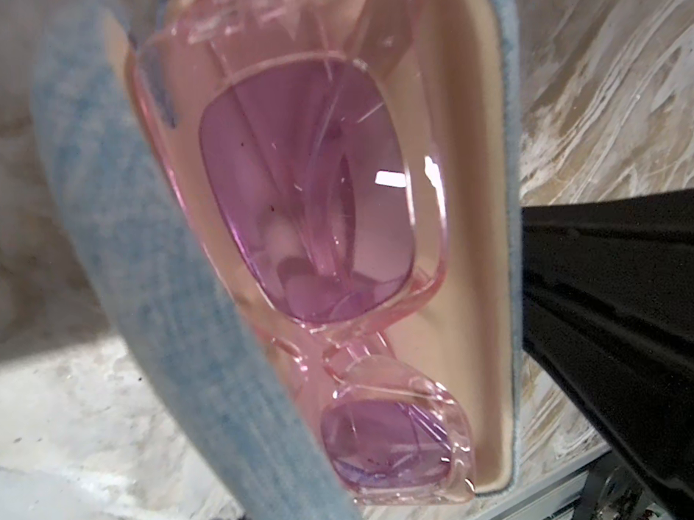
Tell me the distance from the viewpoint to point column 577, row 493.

0.34 m

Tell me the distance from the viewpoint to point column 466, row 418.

0.13 m

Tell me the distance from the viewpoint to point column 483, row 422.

0.13 m

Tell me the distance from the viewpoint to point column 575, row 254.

0.11 m

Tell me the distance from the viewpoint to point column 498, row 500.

0.28 m

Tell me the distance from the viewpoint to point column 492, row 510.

0.28 m

